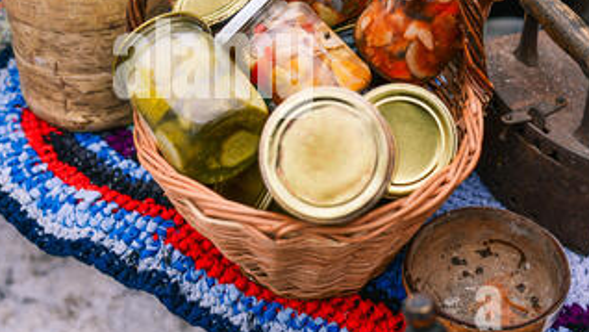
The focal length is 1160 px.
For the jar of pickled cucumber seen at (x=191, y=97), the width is seventy-three millimetres.
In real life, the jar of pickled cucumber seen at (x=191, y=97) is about one hundred twenty-three millimetres long.
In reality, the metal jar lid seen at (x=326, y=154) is ninety-one millimetres wide.
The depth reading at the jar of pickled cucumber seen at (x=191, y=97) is eight hundred millimetres.
